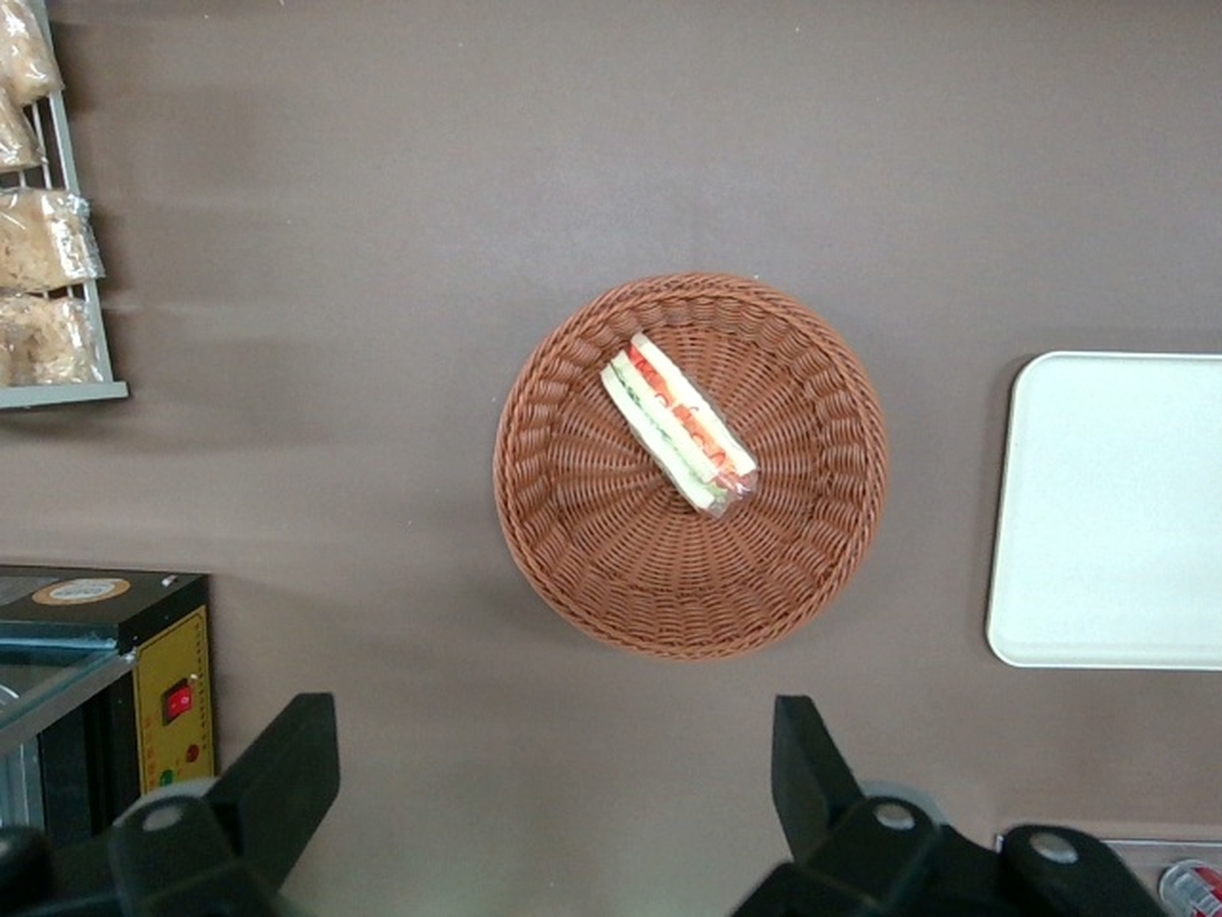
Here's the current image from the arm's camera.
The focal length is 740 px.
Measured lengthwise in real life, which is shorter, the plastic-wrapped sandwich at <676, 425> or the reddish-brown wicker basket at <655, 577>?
plastic-wrapped sandwich
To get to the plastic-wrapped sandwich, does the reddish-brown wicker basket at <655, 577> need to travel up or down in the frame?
up
